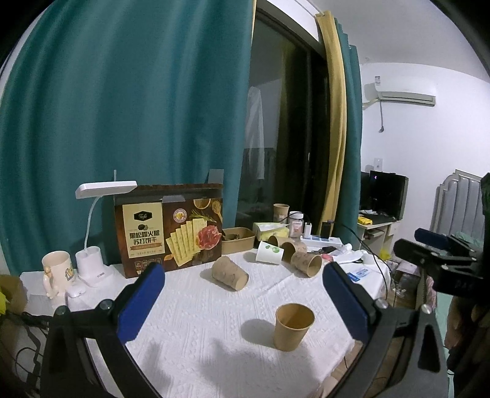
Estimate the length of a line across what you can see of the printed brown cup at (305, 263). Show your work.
Physical span ≈ 6.5 cm
Edge pixels: (303, 273), (308, 252)
Span in the image = √((308 - 303)² + (273 - 252)²) = 22 px
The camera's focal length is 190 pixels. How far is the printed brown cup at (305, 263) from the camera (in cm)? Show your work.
Distance = focal length · physical span / span in the image = 190 · 6.5 / 22 = 56.1 cm
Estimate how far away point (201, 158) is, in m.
0.658
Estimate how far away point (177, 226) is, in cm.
52.9
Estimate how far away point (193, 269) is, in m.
0.566
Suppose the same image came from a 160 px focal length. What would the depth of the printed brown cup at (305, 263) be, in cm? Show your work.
Distance = focal length · physical span / span in the image = 160 · 6.5 / 22 = 47.3 cm
